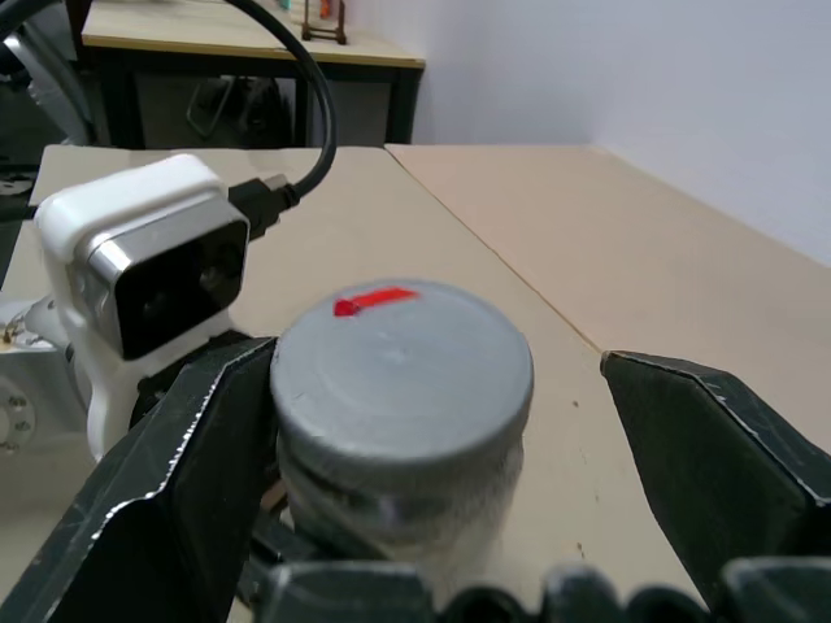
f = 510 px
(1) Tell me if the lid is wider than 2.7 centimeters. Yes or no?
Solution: Yes.
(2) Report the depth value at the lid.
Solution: The camera is 8.9 centimeters from the lid.
